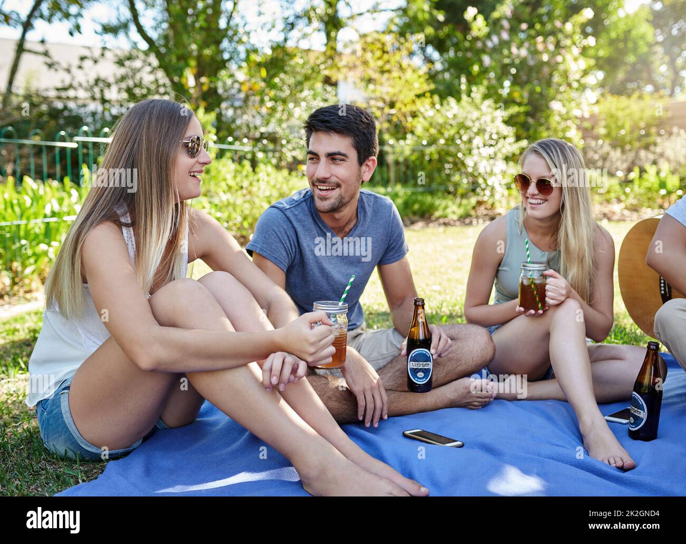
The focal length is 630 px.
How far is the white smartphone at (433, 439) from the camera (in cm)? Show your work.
Edges: (404, 431), (462, 446)
Real size across the line of sight ≈ 27.7 cm
Size in the image = √((462 − 404)² + (446 − 431)²) = 60 px
Distance = focal length × real size / size in the image = 630 × 27.7 / 60 = 290.9 cm
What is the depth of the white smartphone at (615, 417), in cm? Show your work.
Edges: (604, 417), (630, 409)
Real size across the line of sight ≈ 13.5 cm
Size in the image = √((630 − 604)² + (417 − 409)²) = 27 px
Distance = focal length × real size / size in the image = 630 × 13.5 / 27 = 315.0 cm
